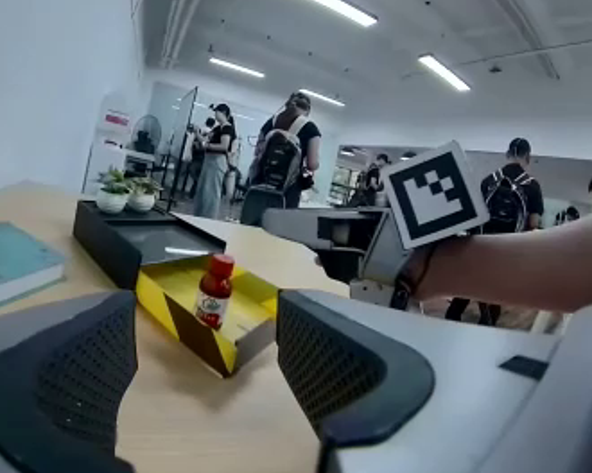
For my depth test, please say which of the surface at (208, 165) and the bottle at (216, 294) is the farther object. the surface at (208, 165)
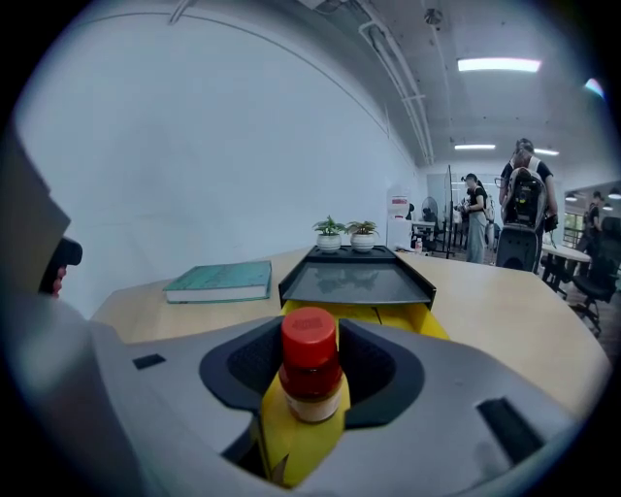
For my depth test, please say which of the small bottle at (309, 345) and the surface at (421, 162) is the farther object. the surface at (421, 162)
